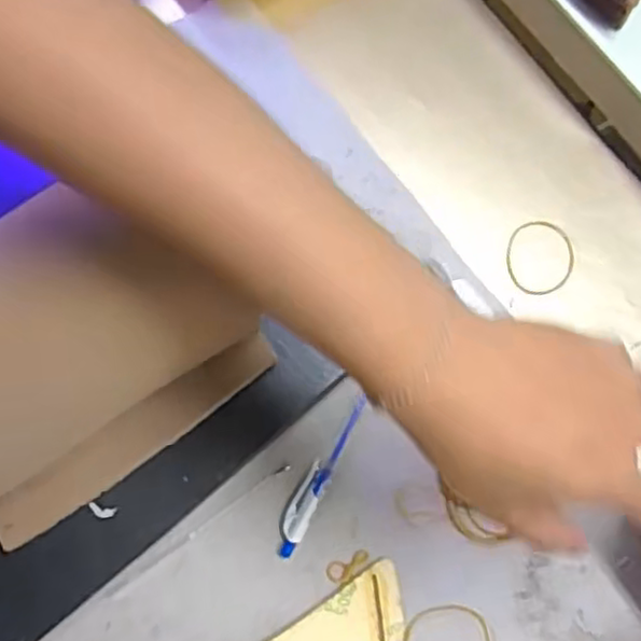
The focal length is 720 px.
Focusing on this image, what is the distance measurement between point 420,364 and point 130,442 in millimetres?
209

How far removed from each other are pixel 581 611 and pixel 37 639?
29.6cm

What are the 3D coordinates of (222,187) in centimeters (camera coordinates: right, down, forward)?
(-3.1, -4.3, 22.8)

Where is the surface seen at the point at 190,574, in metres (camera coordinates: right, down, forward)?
(-0.073, 0.142, 0.416)

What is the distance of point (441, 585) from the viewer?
42.3 centimetres

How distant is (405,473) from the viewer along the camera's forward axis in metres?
0.431

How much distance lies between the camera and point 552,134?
50.3 centimetres

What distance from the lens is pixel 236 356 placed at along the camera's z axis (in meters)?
0.406

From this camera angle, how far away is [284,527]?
0.418 meters

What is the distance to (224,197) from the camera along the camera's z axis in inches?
8.96

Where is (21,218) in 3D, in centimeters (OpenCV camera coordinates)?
(-13.3, -4.6, 31.6)

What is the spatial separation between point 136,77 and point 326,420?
0.261m

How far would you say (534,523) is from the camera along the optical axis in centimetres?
28.7

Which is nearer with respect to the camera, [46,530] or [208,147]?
[208,147]

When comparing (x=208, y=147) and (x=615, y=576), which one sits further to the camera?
(x=615, y=576)

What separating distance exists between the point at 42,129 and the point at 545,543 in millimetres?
243

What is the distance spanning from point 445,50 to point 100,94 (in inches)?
14.09

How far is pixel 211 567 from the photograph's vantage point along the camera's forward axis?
41.7cm

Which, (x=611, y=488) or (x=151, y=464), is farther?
(x=151, y=464)

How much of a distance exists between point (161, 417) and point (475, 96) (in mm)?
306

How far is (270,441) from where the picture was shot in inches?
16.45

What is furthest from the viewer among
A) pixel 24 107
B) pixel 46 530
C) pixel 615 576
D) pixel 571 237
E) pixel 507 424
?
pixel 571 237

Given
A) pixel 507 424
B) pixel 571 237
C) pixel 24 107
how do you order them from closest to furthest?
1. pixel 24 107
2. pixel 507 424
3. pixel 571 237
